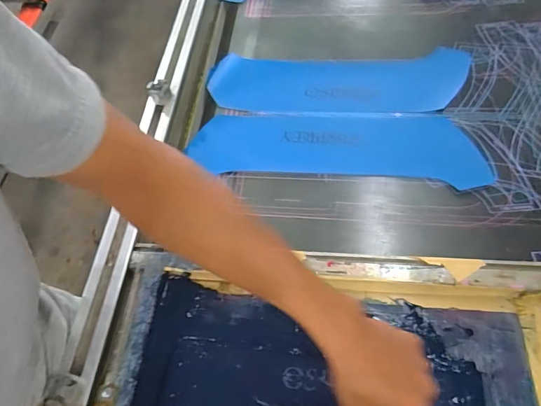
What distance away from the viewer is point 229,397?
0.50 meters

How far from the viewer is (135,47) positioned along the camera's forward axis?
2097mm

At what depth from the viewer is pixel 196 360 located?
1.716ft

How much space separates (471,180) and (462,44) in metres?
0.31

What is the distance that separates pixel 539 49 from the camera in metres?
0.74

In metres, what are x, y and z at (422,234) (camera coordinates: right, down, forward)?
(0.222, 0.046, 0.584)

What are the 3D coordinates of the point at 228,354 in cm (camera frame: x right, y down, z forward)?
(-5.6, 19.9, 52.4)

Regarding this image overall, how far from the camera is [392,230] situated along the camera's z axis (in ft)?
1.95

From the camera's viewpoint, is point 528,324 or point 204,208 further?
point 528,324

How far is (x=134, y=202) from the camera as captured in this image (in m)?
0.34

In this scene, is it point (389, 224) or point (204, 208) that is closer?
point (204, 208)

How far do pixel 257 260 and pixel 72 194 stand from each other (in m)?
1.23

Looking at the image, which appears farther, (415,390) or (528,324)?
(528,324)

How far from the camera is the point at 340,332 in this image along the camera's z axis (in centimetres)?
34.7

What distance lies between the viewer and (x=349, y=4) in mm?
867

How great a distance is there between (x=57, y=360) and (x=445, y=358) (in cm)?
48.1

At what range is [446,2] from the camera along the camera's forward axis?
82.8cm

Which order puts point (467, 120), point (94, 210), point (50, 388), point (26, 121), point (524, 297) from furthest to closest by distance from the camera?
point (94, 210)
point (467, 120)
point (524, 297)
point (50, 388)
point (26, 121)

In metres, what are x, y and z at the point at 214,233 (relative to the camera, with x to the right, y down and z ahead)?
(-0.048, 0.026, 0.347)

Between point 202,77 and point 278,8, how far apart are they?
249 mm

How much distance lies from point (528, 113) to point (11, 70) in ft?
2.42

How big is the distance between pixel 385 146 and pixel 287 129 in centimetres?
16.8

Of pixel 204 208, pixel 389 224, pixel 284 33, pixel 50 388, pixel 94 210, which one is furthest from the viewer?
pixel 94 210
